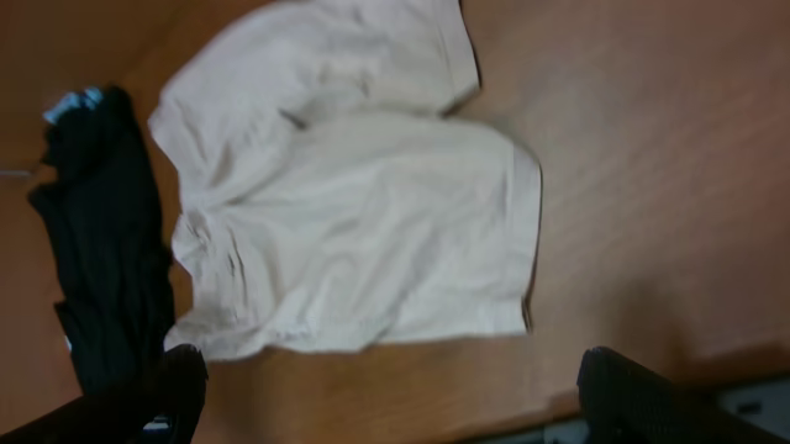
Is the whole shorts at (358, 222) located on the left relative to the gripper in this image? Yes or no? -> yes
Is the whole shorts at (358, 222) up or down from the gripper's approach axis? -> down
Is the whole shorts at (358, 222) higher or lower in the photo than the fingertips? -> higher
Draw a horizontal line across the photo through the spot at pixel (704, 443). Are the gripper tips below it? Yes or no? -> no
